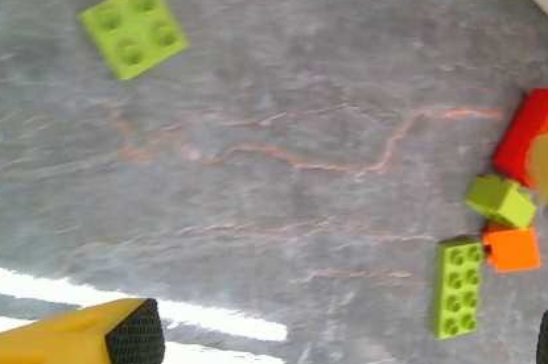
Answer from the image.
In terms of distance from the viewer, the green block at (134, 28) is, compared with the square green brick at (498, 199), closer.
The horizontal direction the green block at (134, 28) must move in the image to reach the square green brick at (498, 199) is right.
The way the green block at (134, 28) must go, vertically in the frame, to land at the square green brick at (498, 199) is down.
